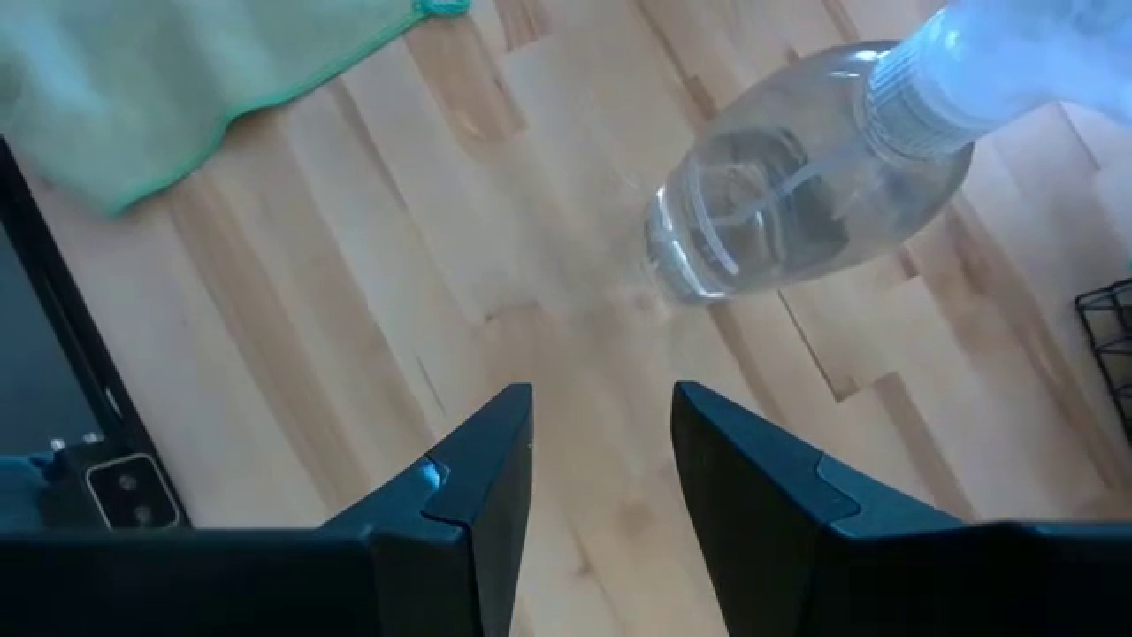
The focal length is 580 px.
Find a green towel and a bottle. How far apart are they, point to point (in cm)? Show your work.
Green towel: at (131, 73), depth: about 31.9 cm
Bottle: at (823, 168), depth: about 17.3 cm
Offset in the image plane: about 33.3 cm
Depth offset = 31.9 - 17.3 = 14.6 cm
Straight-line distance = sqrt(offset in the image plane^2 + depth offset^2) = sqrt(33.3^2 + 14.6^2) = 36.4 cm
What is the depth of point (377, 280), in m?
0.337
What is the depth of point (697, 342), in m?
0.346
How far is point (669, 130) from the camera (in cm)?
35.5
